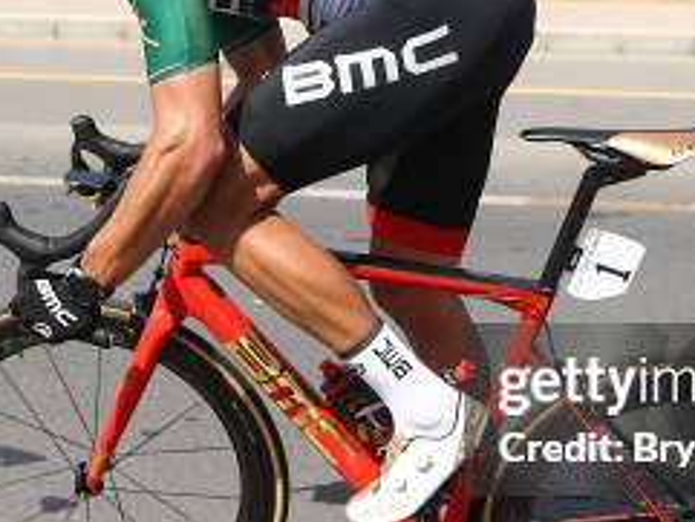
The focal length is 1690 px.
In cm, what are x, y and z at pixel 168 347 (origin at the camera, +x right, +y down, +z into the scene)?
(-35, 17, 327)

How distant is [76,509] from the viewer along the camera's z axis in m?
3.89

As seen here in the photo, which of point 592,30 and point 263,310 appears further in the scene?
point 592,30

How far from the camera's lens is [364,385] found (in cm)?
323

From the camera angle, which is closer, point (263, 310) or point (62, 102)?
point (263, 310)

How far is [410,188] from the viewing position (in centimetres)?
339

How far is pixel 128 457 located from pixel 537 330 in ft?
3.97

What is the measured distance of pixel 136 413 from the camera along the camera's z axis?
137 inches

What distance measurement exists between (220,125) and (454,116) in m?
0.49

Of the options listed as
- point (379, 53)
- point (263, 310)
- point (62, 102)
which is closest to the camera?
point (379, 53)

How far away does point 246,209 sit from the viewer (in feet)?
9.79

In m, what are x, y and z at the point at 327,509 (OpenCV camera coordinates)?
(-0.05, 0.60, 4.12)

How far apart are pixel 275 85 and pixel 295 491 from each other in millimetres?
1547

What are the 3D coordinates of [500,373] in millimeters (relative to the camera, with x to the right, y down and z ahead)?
(282, 207, 3130)

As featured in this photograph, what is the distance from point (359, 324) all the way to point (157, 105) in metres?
0.54

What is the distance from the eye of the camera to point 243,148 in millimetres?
2967

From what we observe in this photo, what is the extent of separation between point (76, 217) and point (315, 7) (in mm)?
4367

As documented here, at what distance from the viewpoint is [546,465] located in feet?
10.1

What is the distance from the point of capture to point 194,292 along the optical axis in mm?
3188

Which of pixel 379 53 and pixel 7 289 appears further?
pixel 7 289

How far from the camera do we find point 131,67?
13376mm

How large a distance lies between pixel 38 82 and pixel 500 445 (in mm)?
9524

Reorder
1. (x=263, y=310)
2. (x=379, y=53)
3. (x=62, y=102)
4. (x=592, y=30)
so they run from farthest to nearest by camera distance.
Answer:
(x=592, y=30) → (x=62, y=102) → (x=263, y=310) → (x=379, y=53)
